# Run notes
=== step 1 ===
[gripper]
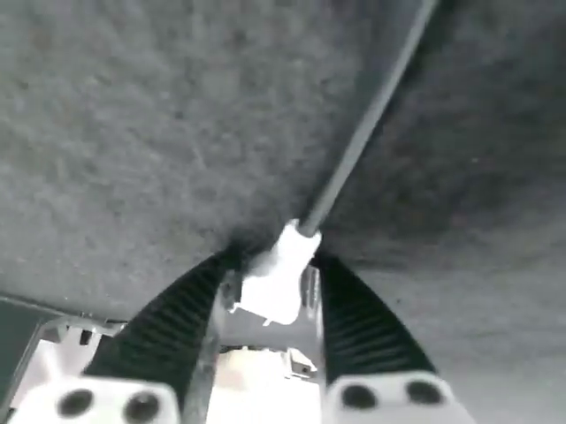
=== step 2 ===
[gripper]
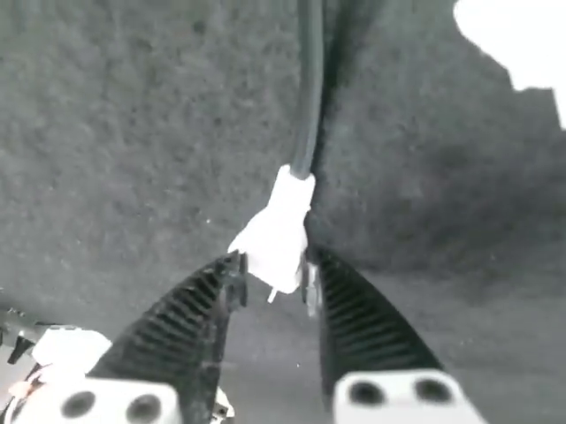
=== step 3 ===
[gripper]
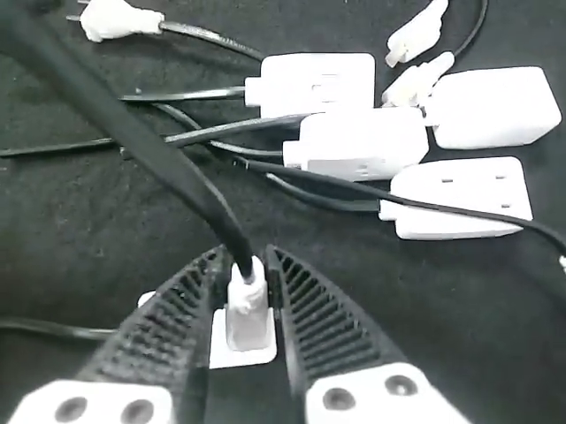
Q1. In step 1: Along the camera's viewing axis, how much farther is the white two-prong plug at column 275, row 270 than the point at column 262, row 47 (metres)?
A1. 0.059 m

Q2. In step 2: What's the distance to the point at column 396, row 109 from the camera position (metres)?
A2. 0.082 m

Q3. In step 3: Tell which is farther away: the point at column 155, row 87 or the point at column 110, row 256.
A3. The point at column 155, row 87

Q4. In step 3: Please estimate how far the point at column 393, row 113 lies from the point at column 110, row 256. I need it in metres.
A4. 0.149 m

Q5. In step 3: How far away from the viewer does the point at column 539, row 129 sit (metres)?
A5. 0.191 m

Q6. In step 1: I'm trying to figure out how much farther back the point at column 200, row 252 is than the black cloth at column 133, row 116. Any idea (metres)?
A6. 0.053 m

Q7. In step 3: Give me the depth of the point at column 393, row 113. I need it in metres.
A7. 0.187 m

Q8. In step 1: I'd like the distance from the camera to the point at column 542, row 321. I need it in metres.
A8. 0.131 m

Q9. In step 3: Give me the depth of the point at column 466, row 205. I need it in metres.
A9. 0.174 m

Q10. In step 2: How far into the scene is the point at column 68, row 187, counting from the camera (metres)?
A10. 0.131 m

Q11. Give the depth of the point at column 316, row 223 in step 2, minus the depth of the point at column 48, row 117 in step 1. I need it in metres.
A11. 0.032 m

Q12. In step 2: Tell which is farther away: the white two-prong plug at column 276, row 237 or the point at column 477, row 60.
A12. The white two-prong plug at column 276, row 237

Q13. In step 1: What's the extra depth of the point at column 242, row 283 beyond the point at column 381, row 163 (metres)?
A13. 0.047 m

